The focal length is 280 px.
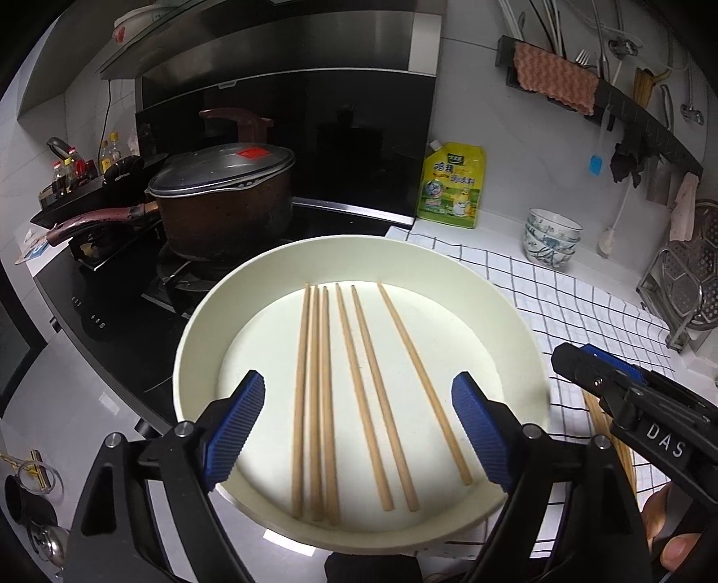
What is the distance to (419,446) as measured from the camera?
184mm

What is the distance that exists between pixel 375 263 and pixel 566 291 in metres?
0.355

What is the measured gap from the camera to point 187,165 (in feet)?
0.769

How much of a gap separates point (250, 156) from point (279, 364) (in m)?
0.220

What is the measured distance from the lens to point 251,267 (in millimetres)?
249

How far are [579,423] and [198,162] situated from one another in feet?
1.700

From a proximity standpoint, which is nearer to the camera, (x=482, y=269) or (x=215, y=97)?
(x=482, y=269)

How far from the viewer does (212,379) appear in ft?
0.661

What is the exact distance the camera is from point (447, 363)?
0.810 feet

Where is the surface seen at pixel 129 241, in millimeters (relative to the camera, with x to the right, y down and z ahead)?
(-495, -127, 427)

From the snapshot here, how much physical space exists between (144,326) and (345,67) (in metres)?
0.523

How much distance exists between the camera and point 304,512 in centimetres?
13.9

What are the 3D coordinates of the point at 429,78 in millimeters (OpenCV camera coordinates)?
(118, -373, 337)

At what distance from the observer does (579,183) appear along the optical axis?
405 mm

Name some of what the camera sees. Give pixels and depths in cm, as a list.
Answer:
- yellow pouch [453, 186]: 50.1 cm
- white plate [202, 323]: 19.7 cm
- checked cloth [561, 296]: 37.8 cm
- brown lidded pot [225, 211]: 24.7 cm

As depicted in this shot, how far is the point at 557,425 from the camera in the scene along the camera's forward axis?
8.42 inches

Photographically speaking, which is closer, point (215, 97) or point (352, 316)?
point (352, 316)
